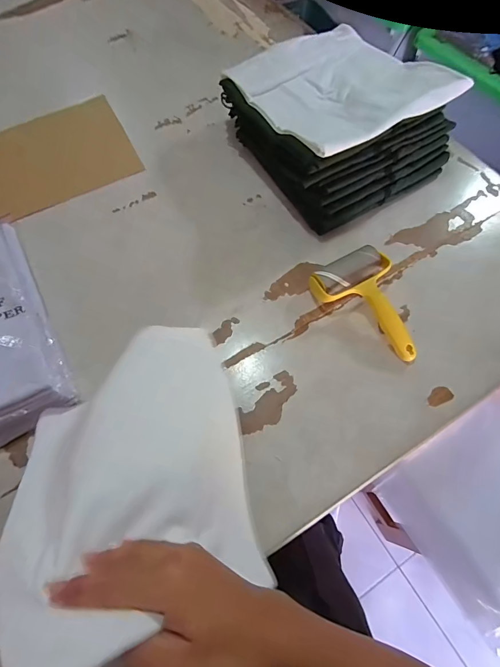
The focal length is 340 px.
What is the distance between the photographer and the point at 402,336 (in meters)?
0.47

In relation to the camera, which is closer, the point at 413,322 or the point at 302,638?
the point at 302,638

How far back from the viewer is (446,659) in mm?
916

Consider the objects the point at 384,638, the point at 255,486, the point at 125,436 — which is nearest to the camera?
the point at 125,436

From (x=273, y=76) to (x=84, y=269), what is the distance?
0.47 meters

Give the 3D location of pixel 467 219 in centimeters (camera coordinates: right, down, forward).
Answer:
(36.9, -19.3, 57.7)

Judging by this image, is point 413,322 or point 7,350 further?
point 413,322

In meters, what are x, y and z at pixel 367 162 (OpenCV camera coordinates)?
(0.187, -0.272, 0.542)

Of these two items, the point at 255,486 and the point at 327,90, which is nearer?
the point at 255,486

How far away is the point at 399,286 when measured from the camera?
530 mm

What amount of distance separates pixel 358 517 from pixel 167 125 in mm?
1202

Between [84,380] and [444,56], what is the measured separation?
74.58 inches

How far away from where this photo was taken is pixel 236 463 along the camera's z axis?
0.40 metres

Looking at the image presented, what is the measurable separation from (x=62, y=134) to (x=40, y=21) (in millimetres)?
426

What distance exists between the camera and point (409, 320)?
1.657 ft

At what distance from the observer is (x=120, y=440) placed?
30.9cm

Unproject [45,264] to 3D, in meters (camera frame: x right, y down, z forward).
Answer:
(-0.343, -0.116, 0.570)

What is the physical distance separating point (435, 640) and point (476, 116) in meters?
1.69

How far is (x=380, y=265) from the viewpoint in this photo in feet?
1.67

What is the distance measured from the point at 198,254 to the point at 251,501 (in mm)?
383

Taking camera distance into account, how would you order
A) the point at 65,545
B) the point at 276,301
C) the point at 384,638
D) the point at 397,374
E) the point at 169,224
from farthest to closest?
the point at 384,638
the point at 169,224
the point at 276,301
the point at 397,374
the point at 65,545

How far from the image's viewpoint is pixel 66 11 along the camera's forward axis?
0.97 metres

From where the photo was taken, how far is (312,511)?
15.94 inches
